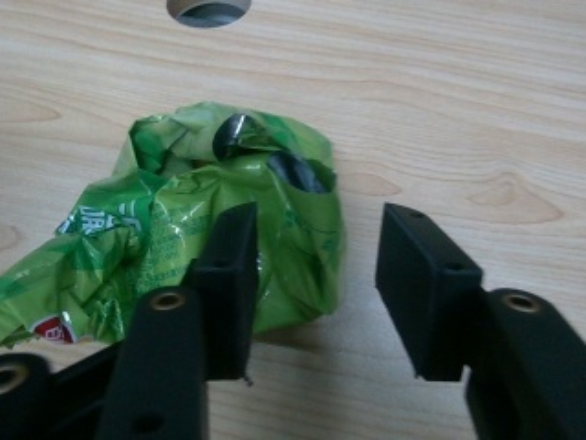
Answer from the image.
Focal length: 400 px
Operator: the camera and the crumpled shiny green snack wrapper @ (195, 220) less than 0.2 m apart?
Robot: Yes
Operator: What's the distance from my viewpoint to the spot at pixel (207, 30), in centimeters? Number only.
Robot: 22.2
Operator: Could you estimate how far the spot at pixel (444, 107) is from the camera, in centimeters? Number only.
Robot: 19.8
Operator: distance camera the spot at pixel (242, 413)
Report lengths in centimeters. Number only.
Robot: 13.0
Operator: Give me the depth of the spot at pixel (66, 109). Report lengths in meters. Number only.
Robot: 0.191
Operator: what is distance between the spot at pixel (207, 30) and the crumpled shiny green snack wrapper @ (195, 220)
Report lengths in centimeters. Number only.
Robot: 16.5
